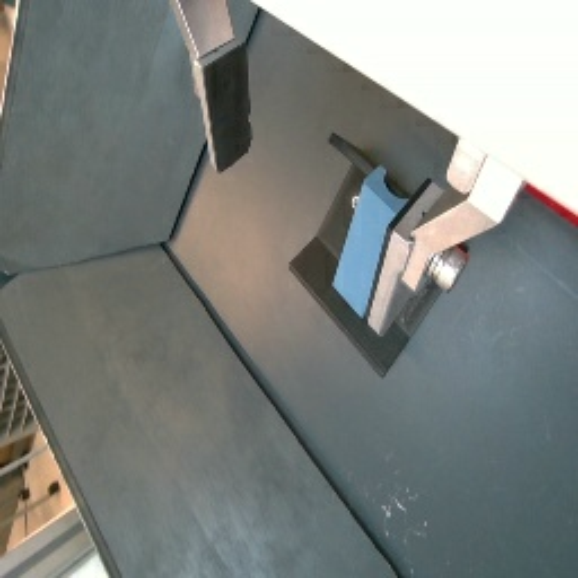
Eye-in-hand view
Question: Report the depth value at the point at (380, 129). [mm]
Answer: The range from the camera to the point at (380, 129) is 329 mm.

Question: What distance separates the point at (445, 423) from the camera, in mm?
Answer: The point at (445, 423) sits 320 mm from the camera.

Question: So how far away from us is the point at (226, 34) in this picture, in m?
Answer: Measured from the camera, the point at (226, 34) is 0.130 m away.

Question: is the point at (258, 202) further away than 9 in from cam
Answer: Yes.

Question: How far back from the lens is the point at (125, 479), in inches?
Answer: The estimated depth of the point at (125, 479) from the camera is 14.8 in.

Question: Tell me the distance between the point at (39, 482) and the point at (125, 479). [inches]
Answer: Taking depth into account, the point at (39, 482) and the point at (125, 479) are 121.3 in apart.

